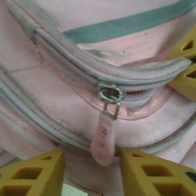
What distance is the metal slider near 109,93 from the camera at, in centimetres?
8.0cm
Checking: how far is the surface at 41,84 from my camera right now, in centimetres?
8.5cm
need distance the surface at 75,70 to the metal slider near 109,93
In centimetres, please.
2.0cm
